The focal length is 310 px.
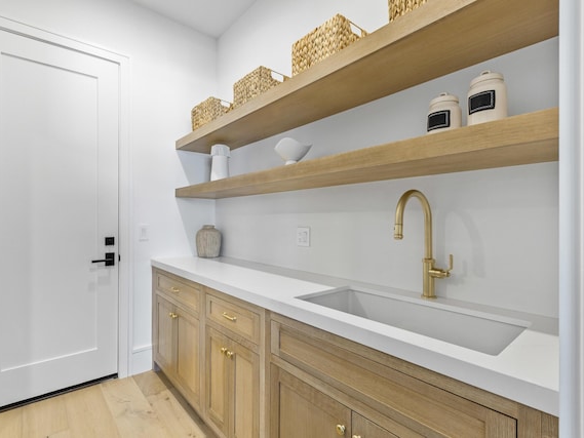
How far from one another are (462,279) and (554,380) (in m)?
0.63

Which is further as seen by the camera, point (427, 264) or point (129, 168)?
point (129, 168)

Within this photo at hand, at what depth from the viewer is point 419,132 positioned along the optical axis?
1.34 meters

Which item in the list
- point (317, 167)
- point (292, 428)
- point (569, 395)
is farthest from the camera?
point (317, 167)

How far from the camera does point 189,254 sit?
8.38 ft

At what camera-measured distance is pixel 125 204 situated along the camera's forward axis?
2.24 metres

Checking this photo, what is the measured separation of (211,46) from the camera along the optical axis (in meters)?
2.72

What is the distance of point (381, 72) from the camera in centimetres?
126

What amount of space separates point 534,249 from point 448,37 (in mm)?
742

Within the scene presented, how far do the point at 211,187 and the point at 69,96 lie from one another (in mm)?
1116

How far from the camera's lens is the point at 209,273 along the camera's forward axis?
1711 millimetres

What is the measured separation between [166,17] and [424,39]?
223 cm

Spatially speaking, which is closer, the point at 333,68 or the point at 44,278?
the point at 333,68

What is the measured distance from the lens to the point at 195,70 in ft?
8.59

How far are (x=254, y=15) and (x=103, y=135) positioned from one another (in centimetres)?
139

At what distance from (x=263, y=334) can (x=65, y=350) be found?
1.61 metres

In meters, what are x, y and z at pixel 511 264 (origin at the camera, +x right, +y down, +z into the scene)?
(0.75, 0.15, 1.10)

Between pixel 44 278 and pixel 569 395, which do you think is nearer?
pixel 569 395

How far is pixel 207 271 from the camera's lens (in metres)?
1.78

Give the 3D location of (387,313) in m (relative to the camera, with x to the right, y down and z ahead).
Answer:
(0.39, 0.39, 1.32)

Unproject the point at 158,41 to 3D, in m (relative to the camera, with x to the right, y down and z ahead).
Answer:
(-1.04, -1.38, 2.41)

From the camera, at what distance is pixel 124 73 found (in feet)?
7.35

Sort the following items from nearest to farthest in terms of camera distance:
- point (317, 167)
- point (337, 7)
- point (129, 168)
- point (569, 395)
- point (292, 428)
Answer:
point (569, 395) → point (292, 428) → point (317, 167) → point (337, 7) → point (129, 168)
